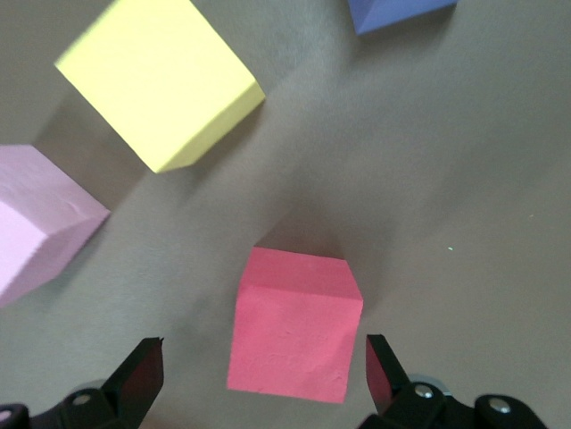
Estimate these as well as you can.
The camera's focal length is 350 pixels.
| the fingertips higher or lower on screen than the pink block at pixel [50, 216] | lower |
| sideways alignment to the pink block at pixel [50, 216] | left by 11.2 cm |
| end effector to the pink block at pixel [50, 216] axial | 2.1 cm |
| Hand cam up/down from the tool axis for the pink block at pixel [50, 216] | up |
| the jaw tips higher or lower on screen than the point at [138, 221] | lower |
